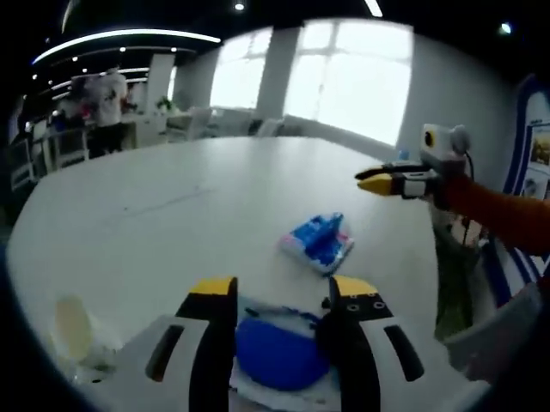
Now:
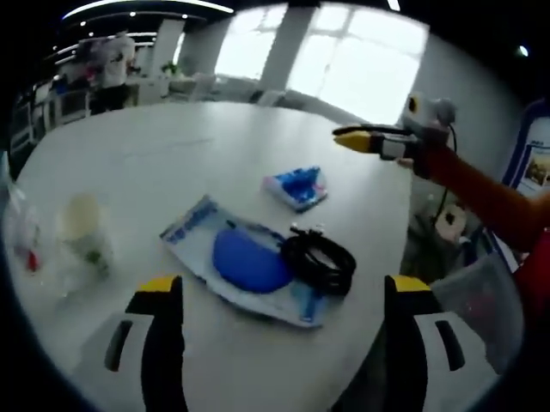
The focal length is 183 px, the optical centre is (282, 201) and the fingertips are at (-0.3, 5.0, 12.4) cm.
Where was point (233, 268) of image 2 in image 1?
[263, 370]
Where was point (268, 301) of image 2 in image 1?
[308, 397]
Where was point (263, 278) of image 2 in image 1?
[299, 374]
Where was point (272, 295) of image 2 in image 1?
[312, 389]
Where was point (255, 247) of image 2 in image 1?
[285, 336]
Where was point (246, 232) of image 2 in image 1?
[270, 318]
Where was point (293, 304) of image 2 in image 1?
[335, 394]
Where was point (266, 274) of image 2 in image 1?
[302, 367]
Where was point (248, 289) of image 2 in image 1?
[285, 390]
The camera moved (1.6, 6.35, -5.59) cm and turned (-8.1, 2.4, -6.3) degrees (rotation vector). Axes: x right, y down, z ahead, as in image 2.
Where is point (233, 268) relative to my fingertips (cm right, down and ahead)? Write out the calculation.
In image 1: (263, 370)
Lens distortion: too large to triangulate
Depth ≈ 19.4 cm
Right of the camera ≈ -5.6 cm
Down from the camera ≈ 7.6 cm
From the fingertips = (right, down, depth) − fingertips = (-5.6, 7.6, 19.4) − (-0.3, 5.0, 12.4) = (-5.3, 2.6, 7.0) cm
Is that point where the fingertips would close? no
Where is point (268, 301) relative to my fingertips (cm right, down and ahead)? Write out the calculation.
In image 1: (308, 397)
Lens distortion: too large to triangulate
Depth ≈ 17.6 cm
Right of the camera ≈ -1.5 cm
Down from the camera ≈ 10.8 cm
From the fingertips = (right, down, depth) − fingertips = (-1.5, 10.8, 17.6) − (-0.3, 5.0, 12.4) = (-1.2, 5.8, 5.2) cm
Is that point where the fingertips would close? no
